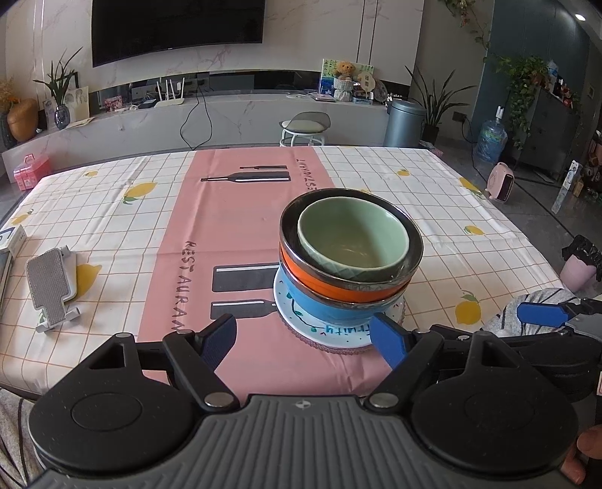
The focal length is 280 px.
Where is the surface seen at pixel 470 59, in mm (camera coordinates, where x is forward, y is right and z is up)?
(1701, 1476, 1681)

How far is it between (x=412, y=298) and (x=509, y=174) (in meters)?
1.684

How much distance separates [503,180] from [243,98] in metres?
1.759

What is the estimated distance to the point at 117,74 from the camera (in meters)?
1.372

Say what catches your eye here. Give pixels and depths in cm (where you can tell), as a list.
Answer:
- orange bowl (338, 292): 20.8 cm
- white decorated plate (339, 335): 27.1 cm
- green bowl (354, 237): 26.9 cm
- blue bowl (331, 312): 22.6 cm
- grey-and-white phone stand (53, 286)
- stool (303, 128): 148.5 cm

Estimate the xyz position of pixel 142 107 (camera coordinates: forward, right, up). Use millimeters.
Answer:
(1460, -1054, 949)

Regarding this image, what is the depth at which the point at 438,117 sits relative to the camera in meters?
1.872

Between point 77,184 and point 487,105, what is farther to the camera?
point 487,105

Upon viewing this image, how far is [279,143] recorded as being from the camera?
1616 mm

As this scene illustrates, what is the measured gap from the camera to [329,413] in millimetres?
55

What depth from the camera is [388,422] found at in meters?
0.051

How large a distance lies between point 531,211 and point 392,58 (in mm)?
1539

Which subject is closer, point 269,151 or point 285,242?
point 285,242

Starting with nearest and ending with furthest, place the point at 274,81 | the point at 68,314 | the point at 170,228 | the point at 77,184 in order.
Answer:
the point at 68,314 < the point at 170,228 < the point at 77,184 < the point at 274,81

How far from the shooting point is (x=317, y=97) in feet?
5.626

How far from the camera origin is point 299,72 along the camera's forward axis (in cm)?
173.5

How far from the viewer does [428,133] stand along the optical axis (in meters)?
1.894

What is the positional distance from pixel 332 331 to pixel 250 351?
84mm
